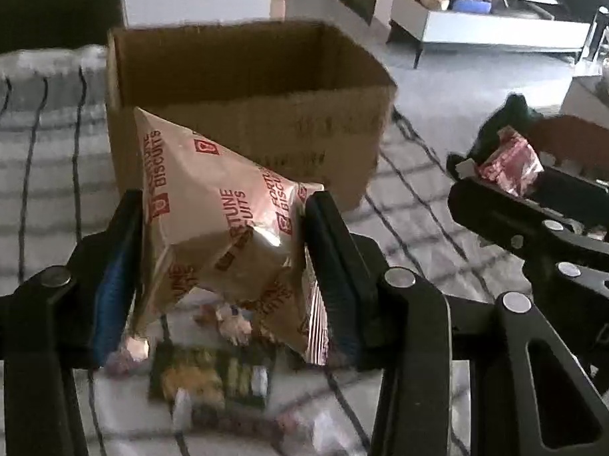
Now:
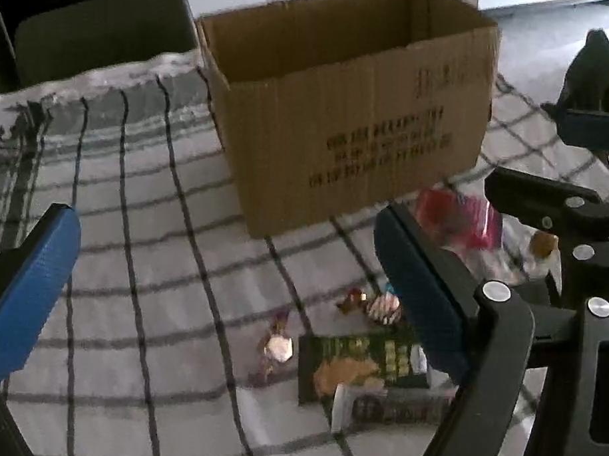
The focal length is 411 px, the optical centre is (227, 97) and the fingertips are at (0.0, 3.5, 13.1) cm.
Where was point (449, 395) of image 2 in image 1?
[282, 419]
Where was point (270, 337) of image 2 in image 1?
[128, 336]
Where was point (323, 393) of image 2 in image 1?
[169, 395]
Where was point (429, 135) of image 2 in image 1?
[308, 176]
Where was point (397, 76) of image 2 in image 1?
[275, 122]
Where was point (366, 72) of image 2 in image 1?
[242, 116]
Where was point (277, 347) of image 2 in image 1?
[134, 347]
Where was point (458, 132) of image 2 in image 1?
[340, 177]
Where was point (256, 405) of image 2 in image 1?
[110, 394]
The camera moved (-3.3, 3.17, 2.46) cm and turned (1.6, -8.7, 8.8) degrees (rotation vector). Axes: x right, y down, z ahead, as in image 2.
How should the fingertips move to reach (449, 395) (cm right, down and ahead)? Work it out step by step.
Same point in image 1: (282, 419)
Lens distortion: too large to triangulate
Depth by eye ≈ 16.7 cm
Right of the camera ≈ 13.1 cm
Down from the camera ≈ 17.6 cm
From the fingertips = (right, down, depth) − fingertips = (13.1, 17.6, 16.7) − (0.0, 3.5, 13.1) = (13.1, 14.1, 3.6) cm
Between the fingers? no
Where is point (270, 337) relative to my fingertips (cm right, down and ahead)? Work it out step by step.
Same point in image 1: (128, 336)
Lens distortion: too large to triangulate
Depth by eye ≈ 23.7 cm
Right of the camera ≈ 2.9 cm
Down from the camera ≈ 15.9 cm
From the fingertips = (right, down, depth) − fingertips = (2.9, 15.9, 23.7) − (0.0, 3.5, 13.1) = (2.9, 12.4, 10.6) cm
Between the fingers? no
